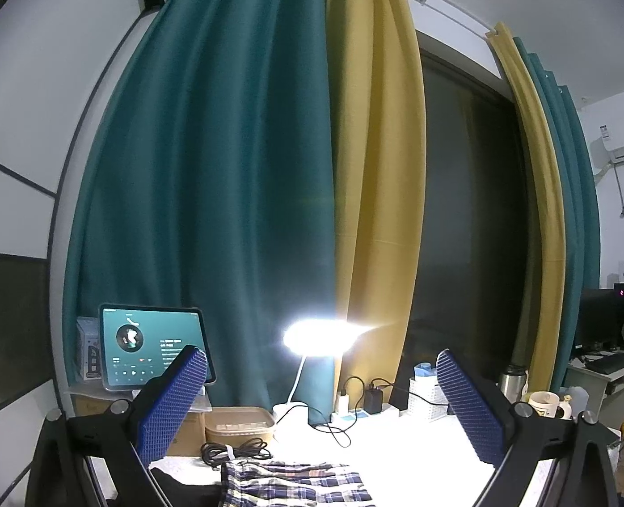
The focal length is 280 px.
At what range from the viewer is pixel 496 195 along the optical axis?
2.858 ft

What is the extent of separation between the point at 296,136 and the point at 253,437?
66.4 centimetres

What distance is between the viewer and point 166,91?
56.3cm

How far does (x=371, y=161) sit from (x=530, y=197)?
2.504 ft

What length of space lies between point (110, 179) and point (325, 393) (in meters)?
0.746

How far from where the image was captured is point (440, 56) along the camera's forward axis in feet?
2.386

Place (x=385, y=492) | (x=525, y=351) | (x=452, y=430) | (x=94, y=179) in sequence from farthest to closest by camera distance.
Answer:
(x=525, y=351), (x=452, y=430), (x=94, y=179), (x=385, y=492)

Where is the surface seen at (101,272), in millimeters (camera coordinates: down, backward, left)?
(35, -511, 501)

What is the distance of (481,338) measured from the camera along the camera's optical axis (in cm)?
84.6

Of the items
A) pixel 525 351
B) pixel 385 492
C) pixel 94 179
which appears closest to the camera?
pixel 385 492

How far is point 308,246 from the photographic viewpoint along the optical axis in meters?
0.575

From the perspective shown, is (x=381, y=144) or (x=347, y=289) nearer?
(x=347, y=289)

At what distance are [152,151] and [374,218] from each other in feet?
1.934

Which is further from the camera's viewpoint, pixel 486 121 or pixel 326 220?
pixel 486 121

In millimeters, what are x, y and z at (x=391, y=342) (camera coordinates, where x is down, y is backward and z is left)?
(238, -689, -214)

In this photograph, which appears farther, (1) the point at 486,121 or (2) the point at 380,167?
(1) the point at 486,121

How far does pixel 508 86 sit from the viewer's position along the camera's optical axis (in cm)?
85.2

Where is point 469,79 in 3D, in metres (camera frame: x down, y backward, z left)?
(-0.720, -0.814, -0.622)

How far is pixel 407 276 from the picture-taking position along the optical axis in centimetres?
68.4

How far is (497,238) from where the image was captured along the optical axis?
871 millimetres

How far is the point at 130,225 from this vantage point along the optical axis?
1.811ft

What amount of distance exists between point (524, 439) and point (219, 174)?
0.639 meters

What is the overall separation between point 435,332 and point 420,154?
540 millimetres
